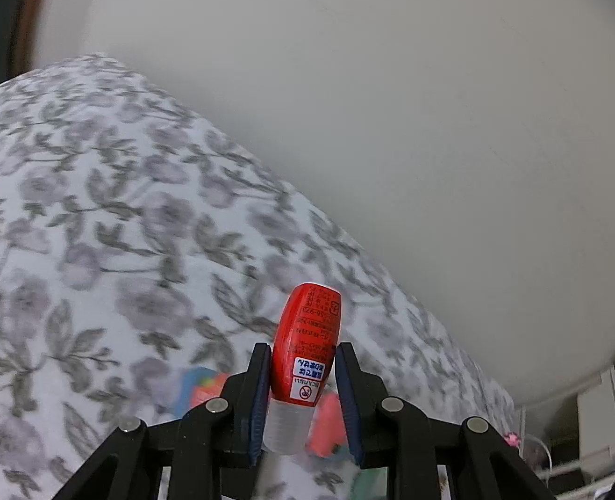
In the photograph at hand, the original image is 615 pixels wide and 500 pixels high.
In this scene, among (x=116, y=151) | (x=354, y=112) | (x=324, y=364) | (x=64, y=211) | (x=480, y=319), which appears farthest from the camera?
(x=480, y=319)

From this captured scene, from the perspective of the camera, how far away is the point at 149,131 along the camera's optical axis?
1.149 ft

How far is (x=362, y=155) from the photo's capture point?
0.40m

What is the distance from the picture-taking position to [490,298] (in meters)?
0.42

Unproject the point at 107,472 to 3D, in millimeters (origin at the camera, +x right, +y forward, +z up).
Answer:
(-52, 43, -55)

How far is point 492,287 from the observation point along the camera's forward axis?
412mm

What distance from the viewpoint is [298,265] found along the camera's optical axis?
1.165 ft

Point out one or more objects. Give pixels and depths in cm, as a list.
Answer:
- small red bottle [309,342]: 10.9 cm
- floral blanket [67,256]: 20.4 cm

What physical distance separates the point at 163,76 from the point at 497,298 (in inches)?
28.94

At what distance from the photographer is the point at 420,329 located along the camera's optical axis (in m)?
0.42

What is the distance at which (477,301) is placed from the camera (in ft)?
1.43

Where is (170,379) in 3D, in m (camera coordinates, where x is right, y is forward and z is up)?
(-0.116, 0.205, -0.107)

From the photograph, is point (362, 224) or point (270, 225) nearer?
point (270, 225)

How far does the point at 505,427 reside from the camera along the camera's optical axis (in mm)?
418

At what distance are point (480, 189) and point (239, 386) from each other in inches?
15.79

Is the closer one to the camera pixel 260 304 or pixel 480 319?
pixel 260 304

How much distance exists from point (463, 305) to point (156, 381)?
1.558 feet

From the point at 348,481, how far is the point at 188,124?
529mm
